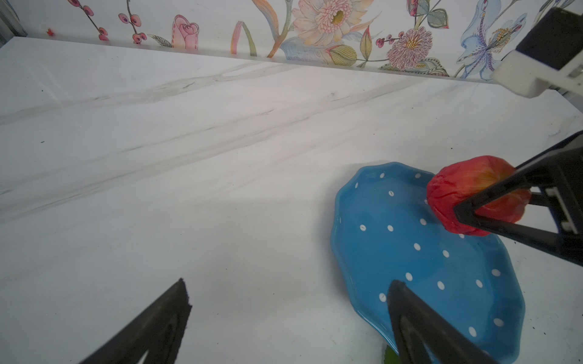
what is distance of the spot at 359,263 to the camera Approximately 20.2 cm.
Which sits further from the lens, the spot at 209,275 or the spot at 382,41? The spot at 382,41.
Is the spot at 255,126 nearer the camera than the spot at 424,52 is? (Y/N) Y.
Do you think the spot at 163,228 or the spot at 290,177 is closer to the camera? The spot at 163,228.
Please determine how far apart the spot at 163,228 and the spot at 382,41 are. Approximately 48.3 cm.
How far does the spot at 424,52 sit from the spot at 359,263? Approximately 46.2 cm.
